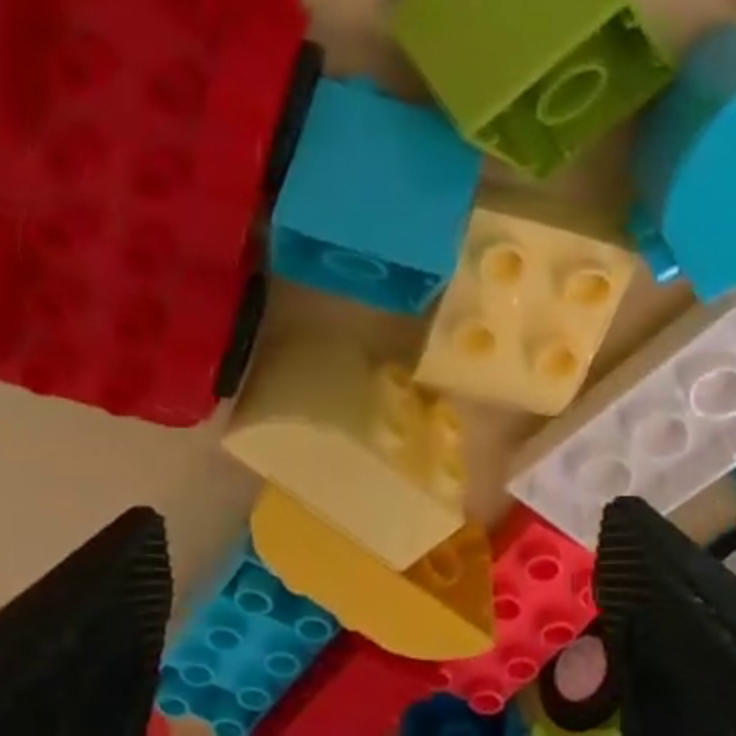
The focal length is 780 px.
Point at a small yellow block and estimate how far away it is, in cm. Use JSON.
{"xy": [429, 611], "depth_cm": 17.1}
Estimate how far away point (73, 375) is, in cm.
15.1
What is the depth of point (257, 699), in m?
0.203
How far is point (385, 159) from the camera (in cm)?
13.2
